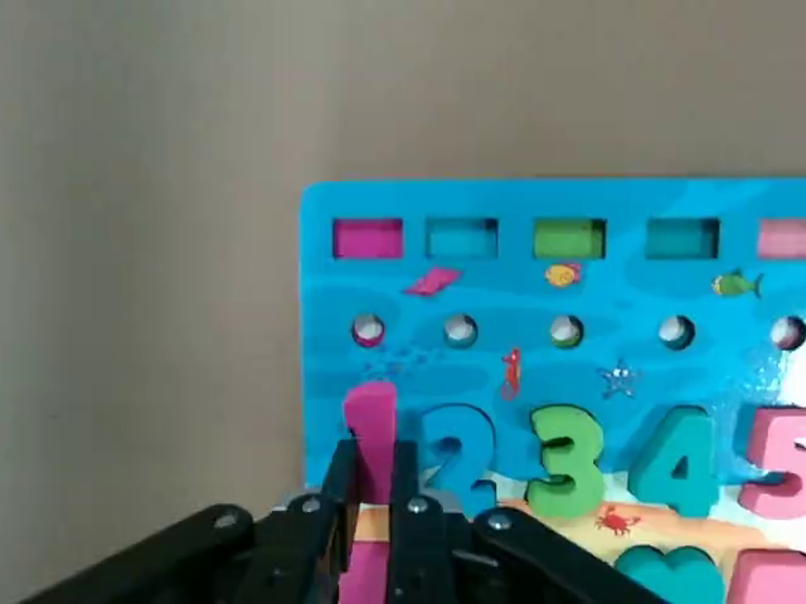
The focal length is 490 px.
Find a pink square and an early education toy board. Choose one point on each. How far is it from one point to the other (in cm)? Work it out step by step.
Pink square: at (359, 238), depth ≈ 17.5 cm
Early education toy board: at (583, 342), depth ≈ 17.4 cm
Difference across the image ≈ 8.8 cm
Depth difference = 17.5 − 17.4 = 0.1 cm
Total distance = √(difference across the image² + depth difference²) = √(8.8² + 0.1²) = 8.8 cm
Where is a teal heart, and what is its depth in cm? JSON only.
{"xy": [684, 575], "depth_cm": 17.5}
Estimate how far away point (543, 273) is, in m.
0.172
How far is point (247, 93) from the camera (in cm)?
17.4
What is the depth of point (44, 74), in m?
0.177
